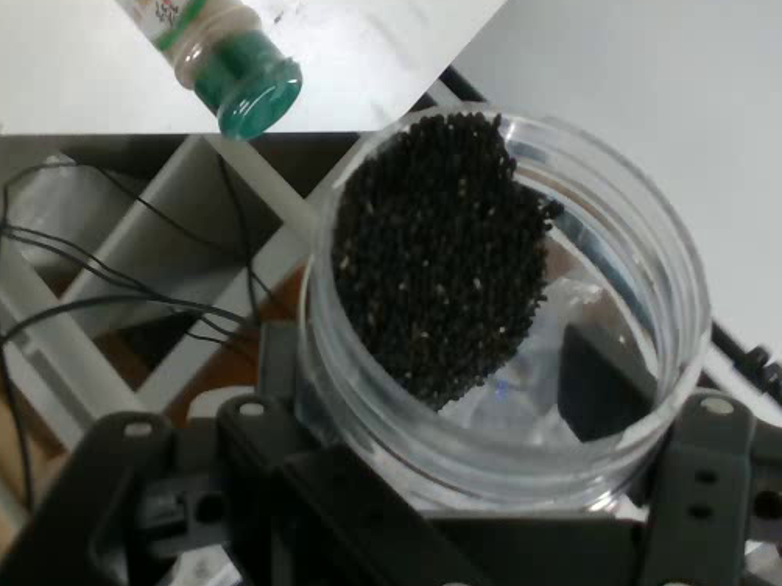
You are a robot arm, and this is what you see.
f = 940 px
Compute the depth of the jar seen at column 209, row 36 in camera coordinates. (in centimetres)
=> In this image, the depth of the jar seen at column 209, row 36 is roughly 33.3 centimetres.
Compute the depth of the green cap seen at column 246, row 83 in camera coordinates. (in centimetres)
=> In this image, the depth of the green cap seen at column 246, row 83 is roughly 32.7 centimetres.
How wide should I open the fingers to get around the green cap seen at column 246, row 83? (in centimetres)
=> The width across the green cap seen at column 246, row 83 works out to 3.4 centimetres.
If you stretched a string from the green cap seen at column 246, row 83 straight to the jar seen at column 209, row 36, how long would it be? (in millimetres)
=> As the crow flies, the green cap seen at column 246, row 83 to the jar seen at column 209, row 36 is 23 millimetres.
